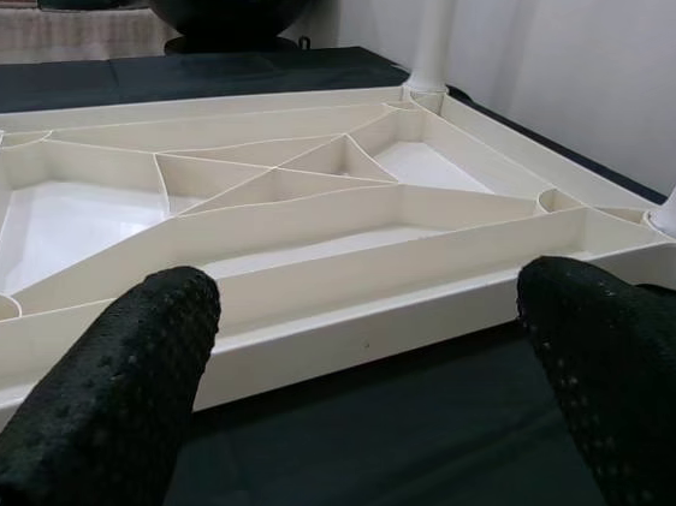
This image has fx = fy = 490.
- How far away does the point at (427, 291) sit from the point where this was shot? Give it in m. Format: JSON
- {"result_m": 0.285}
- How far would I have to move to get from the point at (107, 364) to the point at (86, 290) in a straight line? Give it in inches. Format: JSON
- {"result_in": 7.8}
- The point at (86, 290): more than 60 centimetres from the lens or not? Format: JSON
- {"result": false}
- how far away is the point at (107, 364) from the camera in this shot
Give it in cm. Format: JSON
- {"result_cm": 6.5}
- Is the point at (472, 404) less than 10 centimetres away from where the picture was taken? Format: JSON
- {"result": false}
